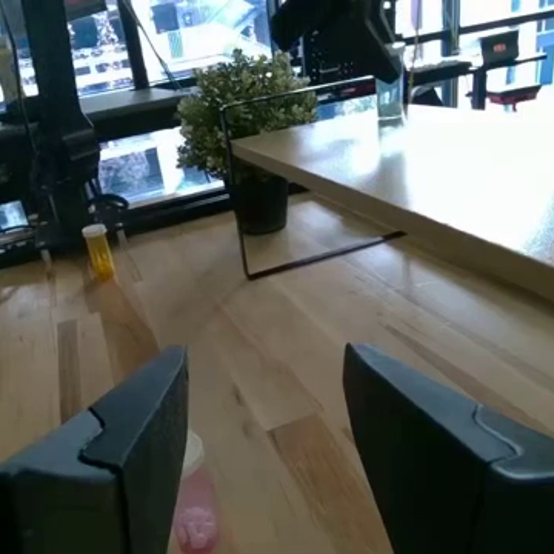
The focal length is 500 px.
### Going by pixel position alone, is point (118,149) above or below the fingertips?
Above.

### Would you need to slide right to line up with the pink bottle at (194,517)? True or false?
false

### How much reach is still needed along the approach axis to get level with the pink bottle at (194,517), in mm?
Roughly 117 mm.

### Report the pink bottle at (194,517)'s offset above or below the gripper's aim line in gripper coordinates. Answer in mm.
167 mm down.

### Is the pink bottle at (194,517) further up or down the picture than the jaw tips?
Down.

